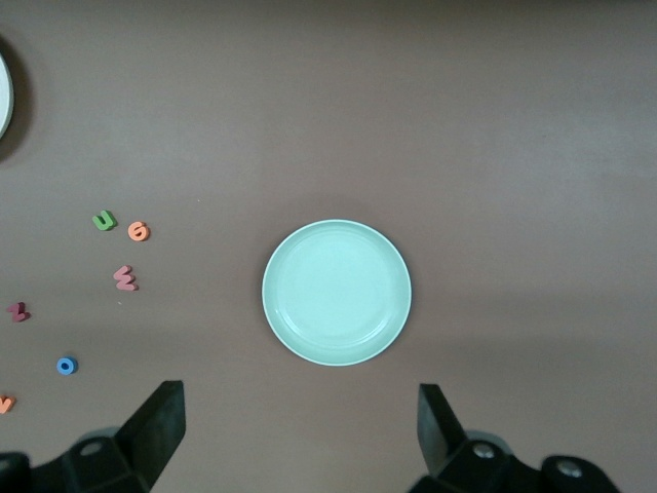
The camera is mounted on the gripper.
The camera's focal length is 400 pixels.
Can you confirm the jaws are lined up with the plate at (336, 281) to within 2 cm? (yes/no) no
